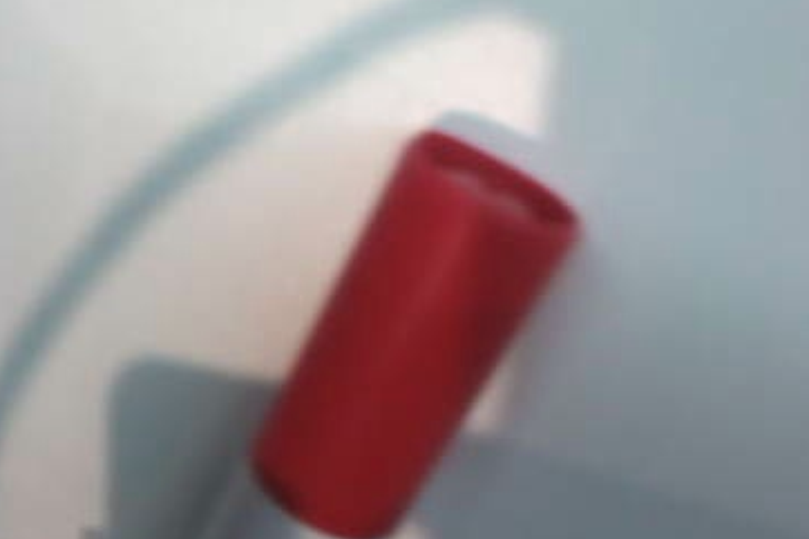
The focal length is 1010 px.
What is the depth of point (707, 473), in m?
0.09
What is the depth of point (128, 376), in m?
0.10
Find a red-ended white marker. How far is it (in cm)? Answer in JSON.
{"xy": [465, 240], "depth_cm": 7.3}
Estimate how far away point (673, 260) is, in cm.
8.2
